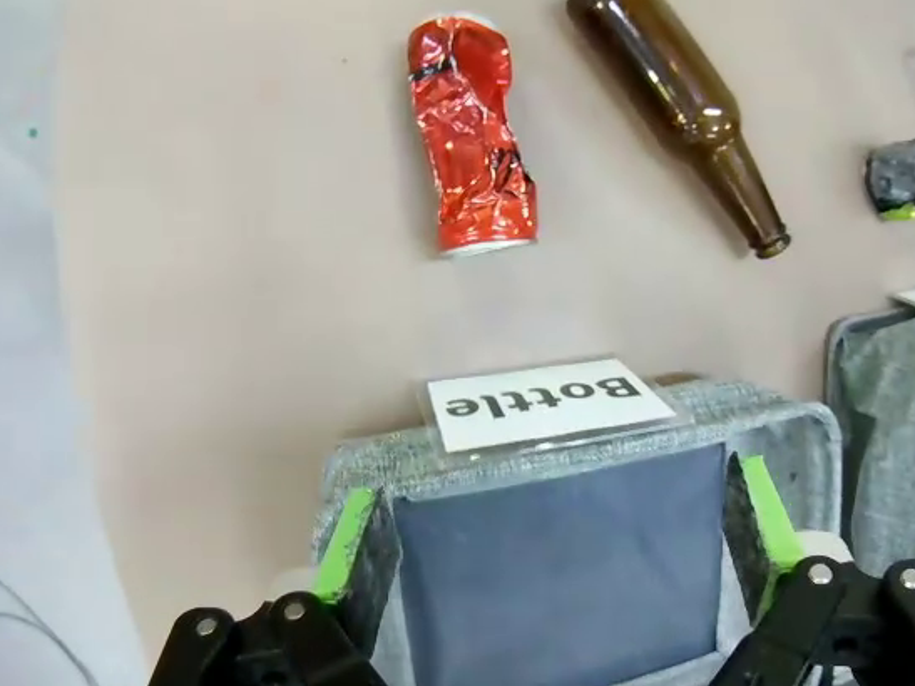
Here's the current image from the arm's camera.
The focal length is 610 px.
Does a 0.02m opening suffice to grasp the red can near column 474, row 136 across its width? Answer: nope
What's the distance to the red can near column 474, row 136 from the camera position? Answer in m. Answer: 0.286
